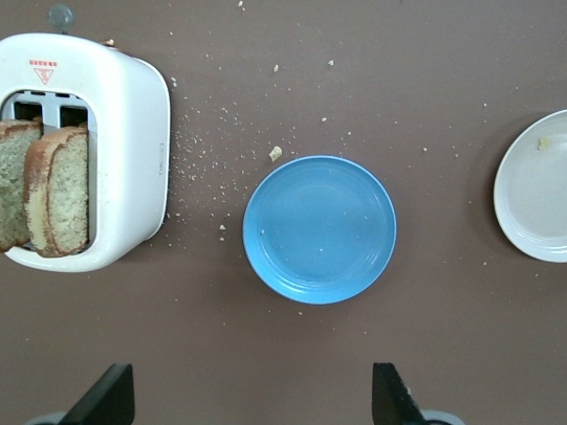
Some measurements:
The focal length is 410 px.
Seen from the camera, the white toaster at (130, 152) lies at a depth of 389 millimetres.
Checking point (215, 79) against point (94, 112), the one with less depth is point (94, 112).
A string stretched from the white toaster at (130, 152) to point (94, 112) would measure 48 millimetres.
Of point (348, 407) and point (400, 22), the one nearer the lens is point (400, 22).
Straight-line distance, point (348, 407) to the blue plate at (320, 228): 283 millimetres.
